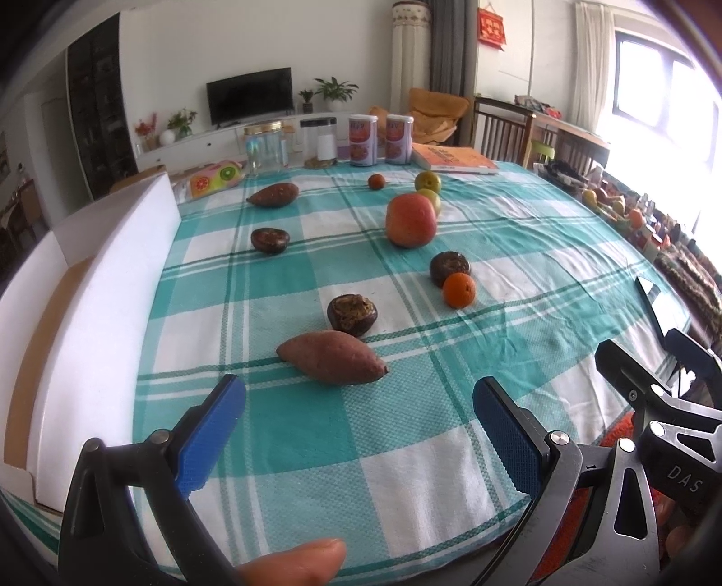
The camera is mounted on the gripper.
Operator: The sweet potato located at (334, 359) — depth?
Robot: 190mm
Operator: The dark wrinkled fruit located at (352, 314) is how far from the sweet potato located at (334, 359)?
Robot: 53mm
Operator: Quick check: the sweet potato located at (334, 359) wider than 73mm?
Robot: no
